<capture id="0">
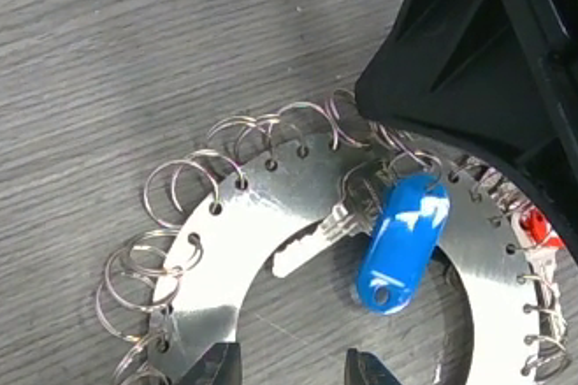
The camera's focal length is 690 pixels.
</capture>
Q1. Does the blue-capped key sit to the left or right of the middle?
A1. right

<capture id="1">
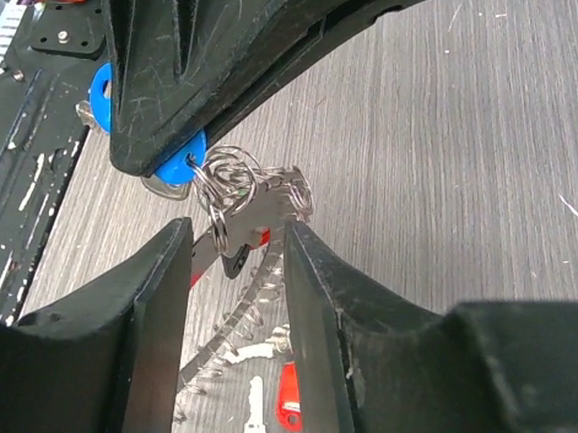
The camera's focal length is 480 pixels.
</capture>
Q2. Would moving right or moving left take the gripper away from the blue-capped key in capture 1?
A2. right

